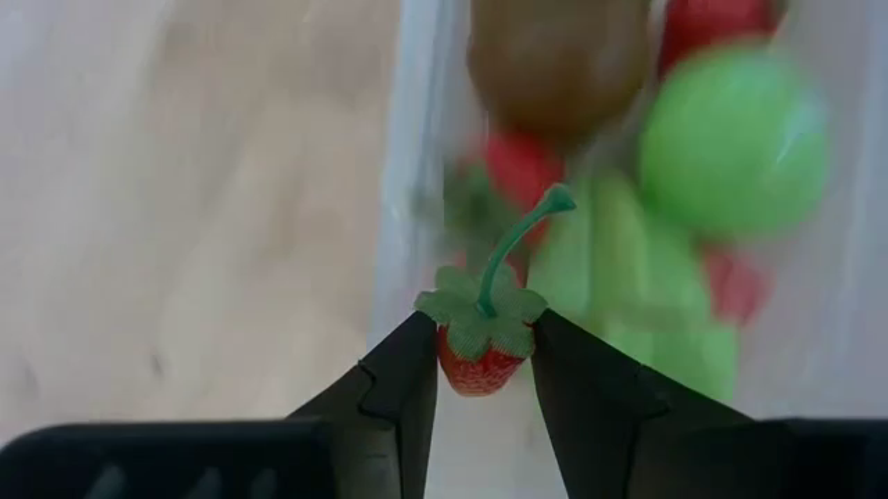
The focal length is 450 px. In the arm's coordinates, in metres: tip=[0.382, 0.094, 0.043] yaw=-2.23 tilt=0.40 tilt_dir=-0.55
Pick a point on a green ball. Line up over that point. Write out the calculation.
Green ball: at (736, 154)
Going straight down, the gripper lands at: (489, 332)
Gap right in the image: about 0.060 m
Gap up in the image: about 0.042 m
Image right, in the arm's axes = (cos(yaw), sin(yaw)) = (cos(-2.23), sin(-2.23)) = (-0.612, -0.790)
Image up, in the arm's axes = (-sin(yaw), cos(yaw)) = (0.790, -0.612)
Move = gap right * image right + gap up * image up = 0.060 * (-0.612, -0.790) + 0.042 * (0.790, -0.612) = (-0.004, -0.073) m
New position = tip + move = (0.382, 0.094) + (-0.004, -0.073) = (0.378, 0.021) m
Distance to move = sqrt((-0.004)^2 + (-0.073)^2) = 0.073 m
Lined up before the move (within 0.02 m)? 0.073 >= 0.02, so no
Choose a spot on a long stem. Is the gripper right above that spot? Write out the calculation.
Long stem: at (557, 203)
Going straight down, the gripper lands at: (489, 332)
Gap right in the image: about 0.018 m
Gap up in the image: about 0.033 m
Image right, in the arm's axes = (cos(yaw), sin(yaw)) = (cos(-2.23), sin(-2.23)) = (-0.612, -0.790)
Image up, in the arm's axes = (-sin(yaw), cos(yaw)) = (0.790, -0.612)
Move = gap right * image right + gap up * image up = 0.018 * (-0.612, -0.790) + 0.033 * (0.790, -0.612) = (0.015, -0.034) m
New position = tip + move = (0.382, 0.094) + (0.015, -0.034) = (0.397, 0.060) m
Distance to move = sqrt(0.015^2 + (-0.034)^2) = 0.037 m
Lined up (within 0.02 m)? 0.037 >= 0.02, so no
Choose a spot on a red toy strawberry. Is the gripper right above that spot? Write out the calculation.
Red toy strawberry: at (482, 309)
Going straight down, the gripper lands at: (489, 332)
Gap right in the image: about -0.002 m
Gap up in the image: about 0.006 m
Image right, in the arm's axes = (cos(yaw), sin(yaw)) = (cos(-2.23), sin(-2.23)) = (-0.612, -0.790)
Image up, in the arm's axes = (-sin(yaw), cos(yaw)) = (0.790, -0.612)
Move = gap right * image right + gap up * image up = -0.002 * (-0.612, -0.790) + 0.006 * (0.790, -0.612) = (0.006, -0.002) m
New position = tip + move = (0.382, 0.094) + (0.006, -0.002) = (0.388, 0.092) m
Distance to move = sqrt(0.006^2 + (-0.002)^2) = 0.006 m
Lined up (within 0.02 m)? 0.006 < 0.02, so yes
